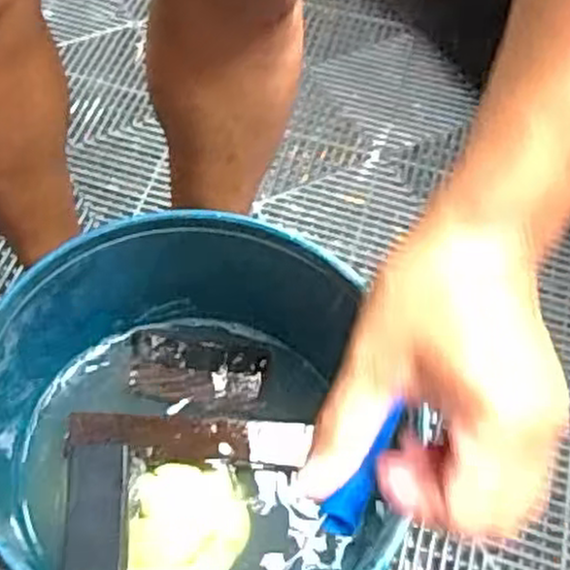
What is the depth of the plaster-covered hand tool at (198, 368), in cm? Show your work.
Edges: (128, 362), (265, 380)
True span across the view ≈ 12.4 cm
Span in pixels = √((265 − 128)² + (380 − 362)²) = 138 px
Focal length ≈ 760 px
Depth = focal length × true span / span in pixels = 760 × 12.4 / 138 = 68.3 cm
